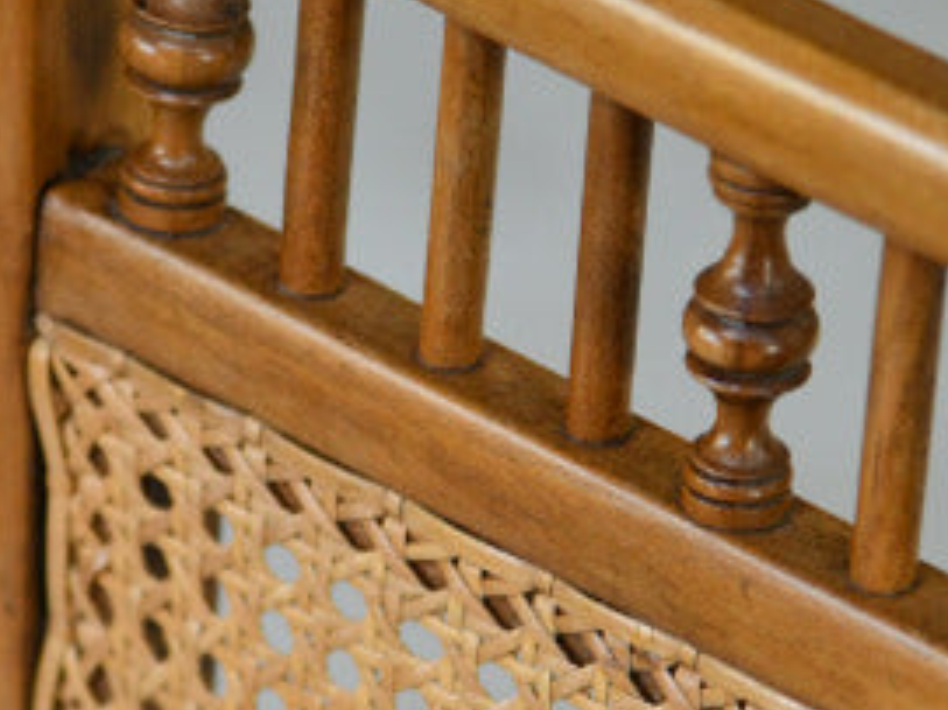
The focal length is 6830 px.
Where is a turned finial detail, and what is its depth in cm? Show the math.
Location: (746, 355)
Edges: (736, 529), (757, 173)
Apparent size = √((757 − 736)² + (529 − 173)²) = 357 px
True size ≈ 5.2 cm
Distance from the camera = focal length × true size ÷ apparent size = 6830 × 5.2 ÷ 357 = 99.5 cm
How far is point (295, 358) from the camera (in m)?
1.039
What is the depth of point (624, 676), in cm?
102.0
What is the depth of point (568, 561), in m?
1.014
